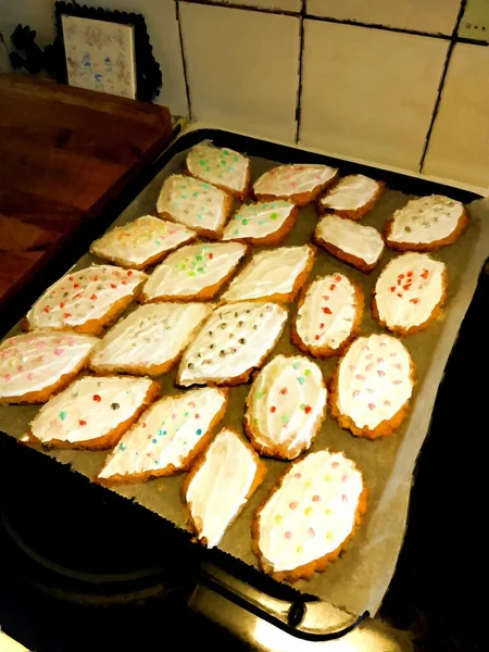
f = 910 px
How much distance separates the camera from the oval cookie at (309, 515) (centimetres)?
53.1cm.

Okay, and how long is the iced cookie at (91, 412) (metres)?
0.094m.

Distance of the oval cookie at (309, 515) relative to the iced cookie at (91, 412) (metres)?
0.154m.

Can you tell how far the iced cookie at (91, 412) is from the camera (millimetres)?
581mm.

